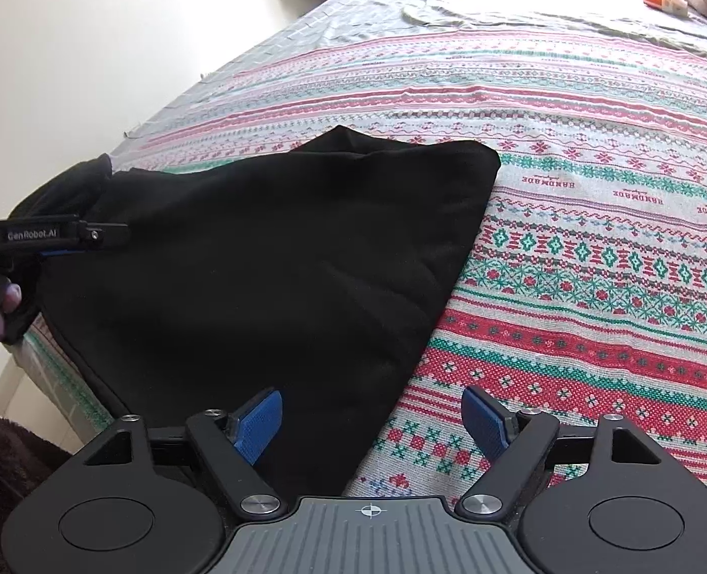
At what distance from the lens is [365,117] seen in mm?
388

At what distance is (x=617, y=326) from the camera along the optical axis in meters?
0.158

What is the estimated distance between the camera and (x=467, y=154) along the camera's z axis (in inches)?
9.68

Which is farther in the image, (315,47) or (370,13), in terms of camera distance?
(370,13)

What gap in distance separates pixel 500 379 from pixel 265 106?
0.539 m

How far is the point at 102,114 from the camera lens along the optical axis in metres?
1.174

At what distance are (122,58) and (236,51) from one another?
2.137 ft

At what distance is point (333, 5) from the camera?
1157 mm

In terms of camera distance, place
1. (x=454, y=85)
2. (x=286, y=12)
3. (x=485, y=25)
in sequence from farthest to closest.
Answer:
(x=286, y=12), (x=485, y=25), (x=454, y=85)

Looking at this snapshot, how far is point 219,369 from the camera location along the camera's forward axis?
208mm

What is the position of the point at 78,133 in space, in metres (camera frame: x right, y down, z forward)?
(-1.086, -0.613, 1.110)

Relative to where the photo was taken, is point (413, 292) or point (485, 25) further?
point (485, 25)

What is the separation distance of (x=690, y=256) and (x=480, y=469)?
18.3 cm

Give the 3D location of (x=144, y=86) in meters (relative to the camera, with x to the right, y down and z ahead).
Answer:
(-0.915, -0.874, 1.298)

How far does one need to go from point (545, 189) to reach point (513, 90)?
0.616 feet

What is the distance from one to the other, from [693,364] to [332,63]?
0.678 m

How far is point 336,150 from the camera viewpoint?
0.306 m

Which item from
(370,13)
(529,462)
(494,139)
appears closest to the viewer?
(529,462)

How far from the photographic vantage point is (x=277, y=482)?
161mm

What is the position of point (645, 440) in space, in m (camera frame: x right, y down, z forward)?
(0.068, 0.035, 0.063)

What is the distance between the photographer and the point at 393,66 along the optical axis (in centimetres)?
49.4

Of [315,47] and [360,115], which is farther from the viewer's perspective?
[315,47]

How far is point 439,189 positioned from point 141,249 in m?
0.270
